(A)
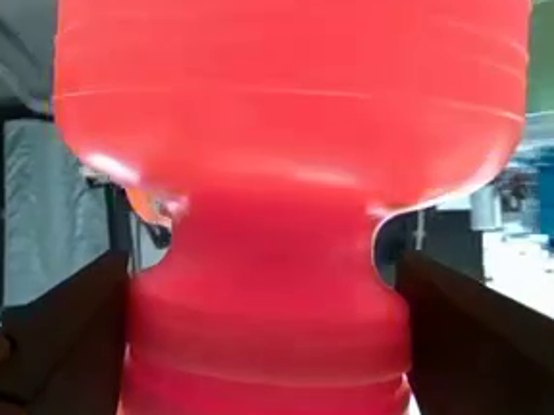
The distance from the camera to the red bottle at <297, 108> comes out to 0.078m.
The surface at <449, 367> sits 0.089m from the camera.
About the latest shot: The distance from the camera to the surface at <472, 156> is 0.088m.
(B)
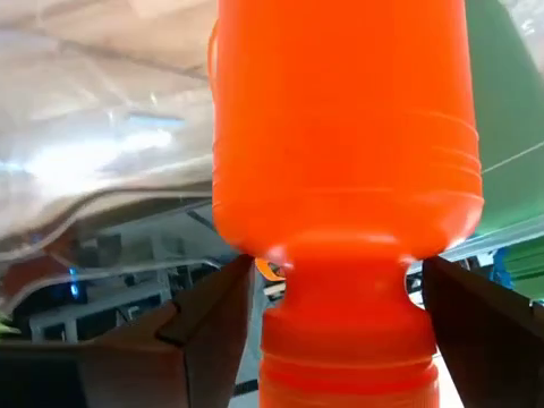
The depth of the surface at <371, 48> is 0.076m.
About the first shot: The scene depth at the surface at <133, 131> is 0.081m.
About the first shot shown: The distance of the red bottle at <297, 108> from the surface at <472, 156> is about 0.026m.
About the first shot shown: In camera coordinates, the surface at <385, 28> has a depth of 0.079m.
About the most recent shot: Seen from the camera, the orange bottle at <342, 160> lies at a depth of 0.076m.
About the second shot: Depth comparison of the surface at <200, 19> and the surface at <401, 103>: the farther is the surface at <200, 19>.
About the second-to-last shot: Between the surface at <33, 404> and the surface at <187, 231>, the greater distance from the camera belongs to the surface at <187, 231>.
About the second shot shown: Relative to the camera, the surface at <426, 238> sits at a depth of 0.081m.
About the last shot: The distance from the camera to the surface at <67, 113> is 0.237m.
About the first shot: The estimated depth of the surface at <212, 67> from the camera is 0.077m.
